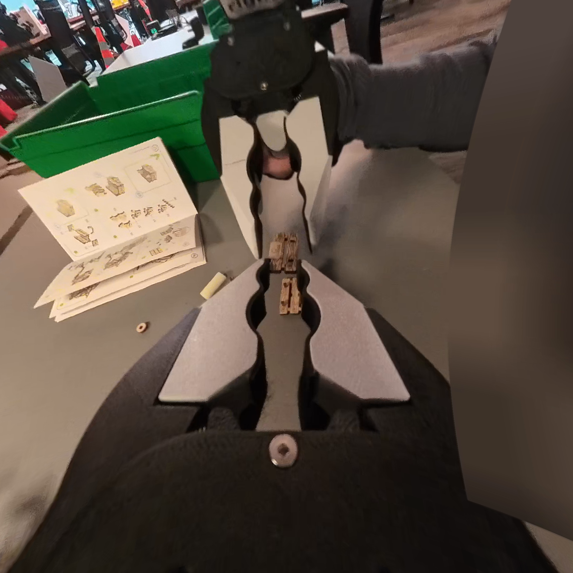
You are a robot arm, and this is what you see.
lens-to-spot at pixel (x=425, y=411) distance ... 6.1cm
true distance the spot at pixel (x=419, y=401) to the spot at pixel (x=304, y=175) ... 14.6cm
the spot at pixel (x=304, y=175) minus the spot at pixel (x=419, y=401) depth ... 9.9cm
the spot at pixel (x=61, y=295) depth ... 23.1cm
